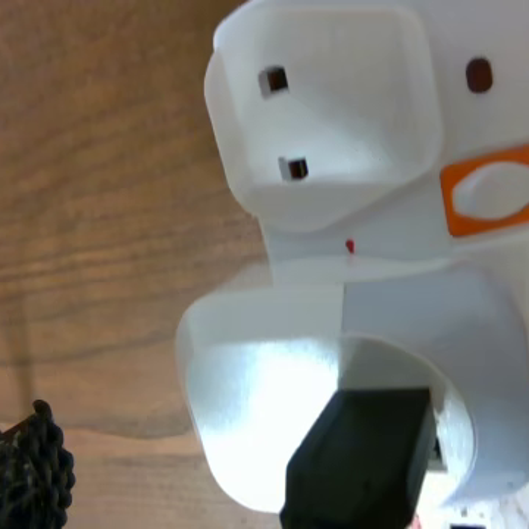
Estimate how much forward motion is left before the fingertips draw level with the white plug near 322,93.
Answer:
Approximately 29mm.
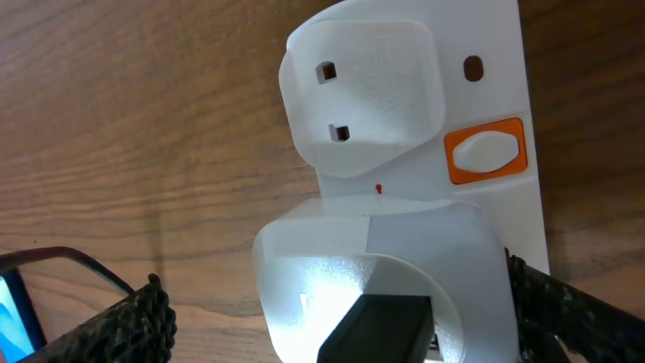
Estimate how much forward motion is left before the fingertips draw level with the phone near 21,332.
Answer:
Approximately 132mm.
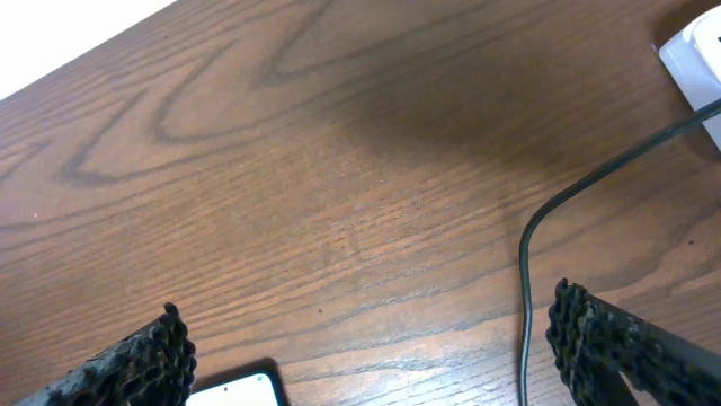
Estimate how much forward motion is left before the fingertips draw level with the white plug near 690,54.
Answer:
Approximately 152mm.
